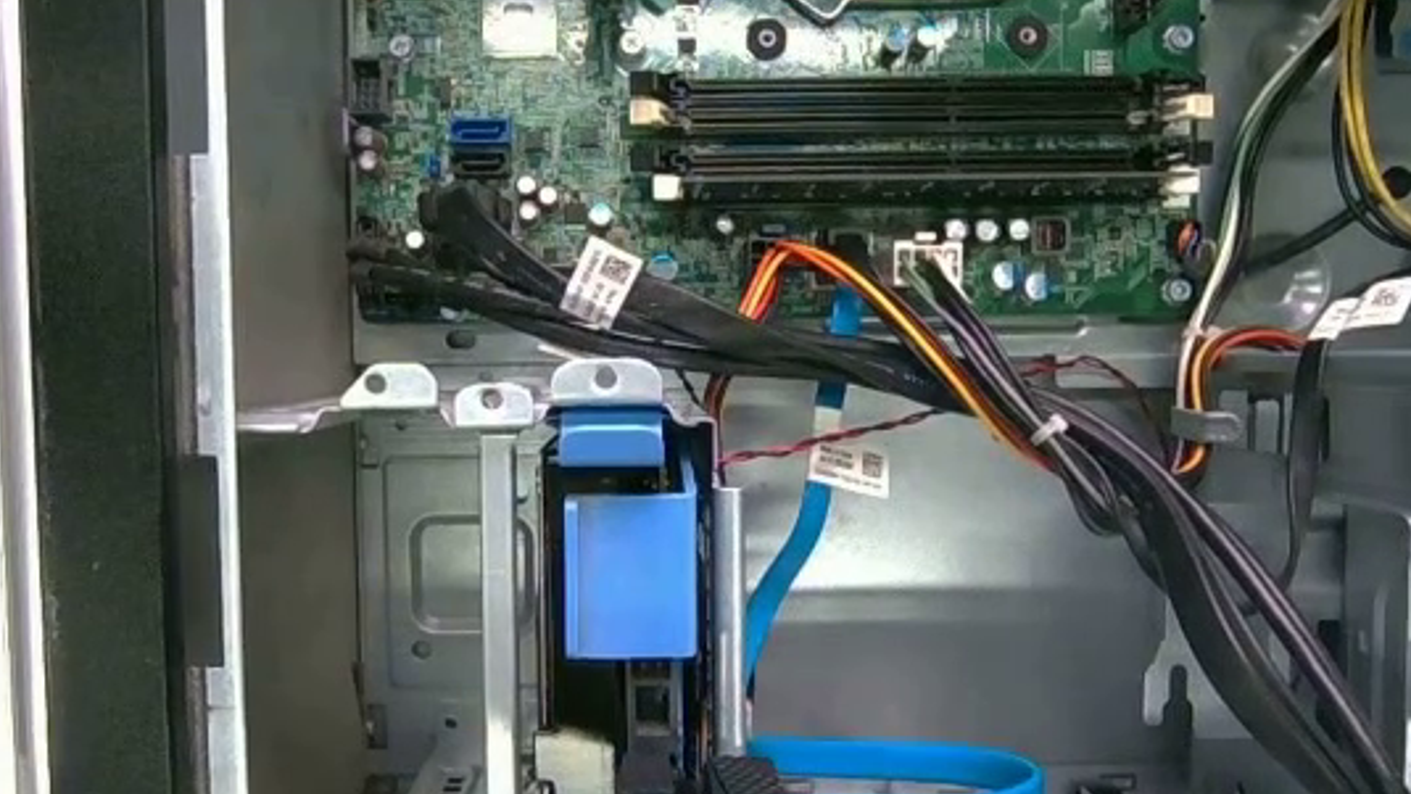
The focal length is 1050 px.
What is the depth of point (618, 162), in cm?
30.2
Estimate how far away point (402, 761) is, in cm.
32.1
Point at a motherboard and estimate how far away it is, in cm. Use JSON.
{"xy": [710, 6], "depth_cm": 30.1}
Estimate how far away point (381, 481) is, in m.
0.320
